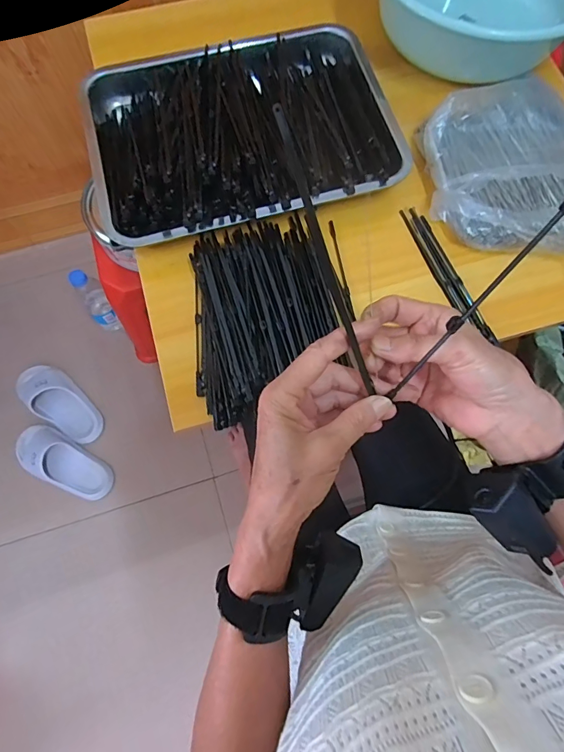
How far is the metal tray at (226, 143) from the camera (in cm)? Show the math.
Edges: (90, 165), (387, 99)
Physical size across the line of sight: about 34.7 cm
Apparent size = sqrt((387 - 90)^2 + (165 - 99)^2) = 304 px
Focal length: about 410 px
Distance from the camera = focal length * physical size / apparent size = 410 * 34.7 / 304 = 46.8 cm
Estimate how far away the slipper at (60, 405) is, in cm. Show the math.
Edges: (26, 369), (96, 440)
Physical size across the line of sight: about 21.8 cm
Apparent size = sqrt((96 - 26)^2 + (440 - 369)^2) = 100 px
Distance from the camera = focal length * physical size / apparent size = 410 * 21.8 / 100 = 89.4 cm
